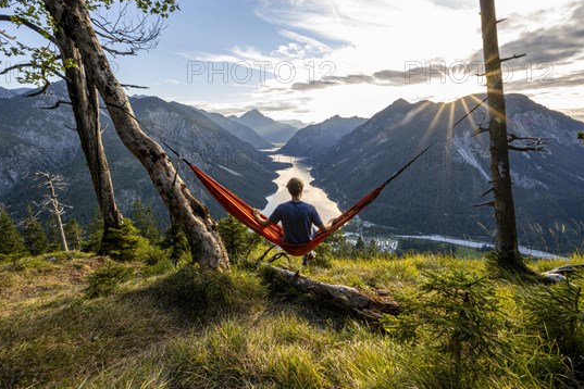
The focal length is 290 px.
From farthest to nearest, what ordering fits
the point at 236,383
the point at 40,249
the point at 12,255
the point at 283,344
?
the point at 40,249, the point at 12,255, the point at 283,344, the point at 236,383

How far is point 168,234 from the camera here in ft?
51.1

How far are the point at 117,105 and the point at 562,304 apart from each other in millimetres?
5487

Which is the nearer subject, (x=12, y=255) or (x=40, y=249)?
(x=12, y=255)

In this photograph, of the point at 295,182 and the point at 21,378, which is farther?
the point at 295,182

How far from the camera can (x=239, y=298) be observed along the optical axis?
3874 millimetres

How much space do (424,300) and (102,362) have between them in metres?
2.73

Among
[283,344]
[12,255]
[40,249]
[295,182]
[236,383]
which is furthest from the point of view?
[40,249]

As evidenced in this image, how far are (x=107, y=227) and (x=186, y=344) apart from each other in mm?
6298

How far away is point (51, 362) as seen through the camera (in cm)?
256

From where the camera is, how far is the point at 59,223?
2099 cm

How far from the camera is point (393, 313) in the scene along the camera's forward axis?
3.50 m

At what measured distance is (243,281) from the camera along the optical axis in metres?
4.11

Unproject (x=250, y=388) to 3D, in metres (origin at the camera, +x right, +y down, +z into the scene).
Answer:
(-0.31, 1.44, 2.20)

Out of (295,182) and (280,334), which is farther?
(295,182)

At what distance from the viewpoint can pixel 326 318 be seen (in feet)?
11.9

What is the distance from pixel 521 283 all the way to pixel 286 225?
3763mm

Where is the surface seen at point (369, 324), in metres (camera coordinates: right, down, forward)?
(0.87, 1.46, 3.30)

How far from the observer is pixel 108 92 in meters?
4.43

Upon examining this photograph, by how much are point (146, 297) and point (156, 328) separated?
2.53 ft

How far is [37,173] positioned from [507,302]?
23.7 metres

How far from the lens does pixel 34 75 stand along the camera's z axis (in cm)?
552

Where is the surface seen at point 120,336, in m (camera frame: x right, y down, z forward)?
(-1.78, 1.47, 3.07)
